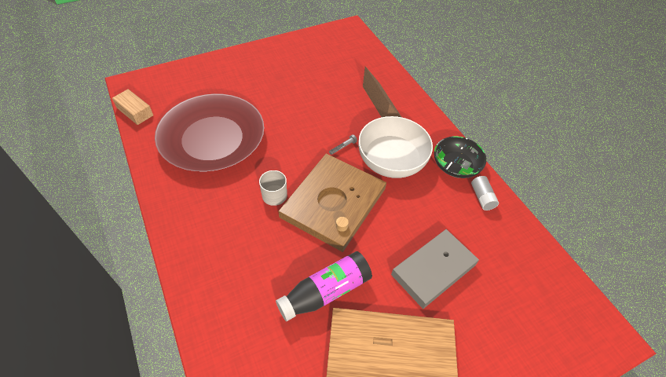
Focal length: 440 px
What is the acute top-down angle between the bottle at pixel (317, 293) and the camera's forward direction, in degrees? Approximately 56 degrees.
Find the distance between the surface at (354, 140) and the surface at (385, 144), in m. Approximately 0.054 m.
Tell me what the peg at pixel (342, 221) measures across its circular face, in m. Approximately 0.018 m.
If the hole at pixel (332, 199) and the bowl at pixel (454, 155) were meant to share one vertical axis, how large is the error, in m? Approximately 0.231 m.
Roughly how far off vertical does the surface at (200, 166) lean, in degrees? Approximately 61 degrees.
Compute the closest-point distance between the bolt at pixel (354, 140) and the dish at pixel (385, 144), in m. Approximately 0.013 m.
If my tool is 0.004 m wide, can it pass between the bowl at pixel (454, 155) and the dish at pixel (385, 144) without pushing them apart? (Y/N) Y.
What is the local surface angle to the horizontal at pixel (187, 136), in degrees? Approximately 1 degree.
